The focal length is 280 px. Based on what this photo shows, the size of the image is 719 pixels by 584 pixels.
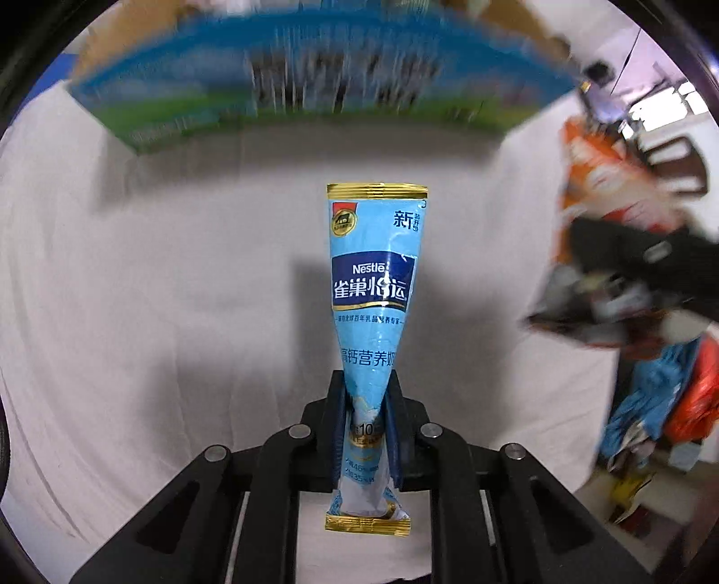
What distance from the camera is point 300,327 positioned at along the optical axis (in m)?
0.168

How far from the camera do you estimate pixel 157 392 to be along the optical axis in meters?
0.146

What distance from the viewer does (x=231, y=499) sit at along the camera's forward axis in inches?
2.02

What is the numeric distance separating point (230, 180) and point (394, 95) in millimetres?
121

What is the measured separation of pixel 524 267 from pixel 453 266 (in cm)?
7.5

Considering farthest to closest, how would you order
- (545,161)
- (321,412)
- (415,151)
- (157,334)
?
(545,161)
(415,151)
(157,334)
(321,412)

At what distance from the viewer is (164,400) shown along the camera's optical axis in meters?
0.147

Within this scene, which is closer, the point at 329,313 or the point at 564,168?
the point at 329,313

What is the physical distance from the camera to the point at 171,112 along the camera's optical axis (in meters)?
0.103

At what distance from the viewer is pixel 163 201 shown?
144 mm

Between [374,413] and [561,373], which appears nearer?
[374,413]

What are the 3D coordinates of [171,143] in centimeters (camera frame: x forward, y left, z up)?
(13.7, 13.9, 11.9)

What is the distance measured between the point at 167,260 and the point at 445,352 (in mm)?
204

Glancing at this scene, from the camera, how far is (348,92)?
0.427ft

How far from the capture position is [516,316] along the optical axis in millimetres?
205

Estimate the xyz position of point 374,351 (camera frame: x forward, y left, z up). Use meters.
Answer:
(0.090, -0.004, -0.015)

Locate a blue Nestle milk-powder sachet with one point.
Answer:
(375, 288)

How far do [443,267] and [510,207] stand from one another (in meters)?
0.092
